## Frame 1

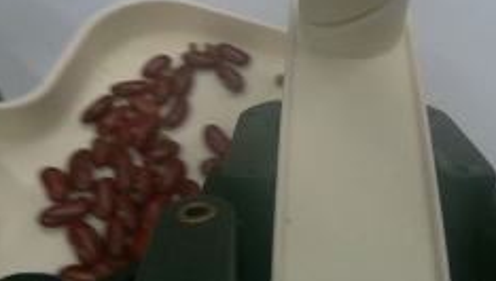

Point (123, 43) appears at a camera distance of 8 in.
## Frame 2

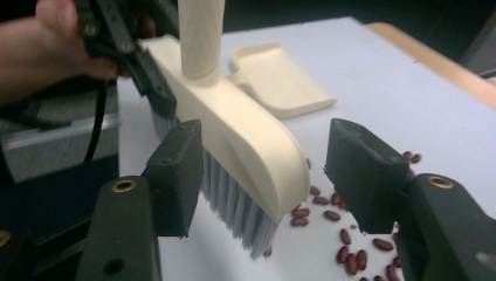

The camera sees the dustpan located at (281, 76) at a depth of 16 in.
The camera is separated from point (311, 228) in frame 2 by 9 in.
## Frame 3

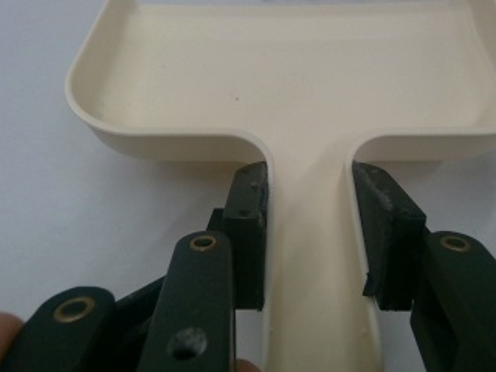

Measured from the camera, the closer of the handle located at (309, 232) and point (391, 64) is the handle located at (309, 232).
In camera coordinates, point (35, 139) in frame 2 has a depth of 44 in.
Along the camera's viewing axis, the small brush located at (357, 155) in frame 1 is 3 in out.
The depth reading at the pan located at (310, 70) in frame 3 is 6 in.
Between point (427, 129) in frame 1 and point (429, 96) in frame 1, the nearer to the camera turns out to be point (427, 129) in frame 1.
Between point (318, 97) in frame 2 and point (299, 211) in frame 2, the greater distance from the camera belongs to point (318, 97) in frame 2.
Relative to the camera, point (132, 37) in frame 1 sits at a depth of 8 in.
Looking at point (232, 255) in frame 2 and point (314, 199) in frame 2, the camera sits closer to point (232, 255) in frame 2.
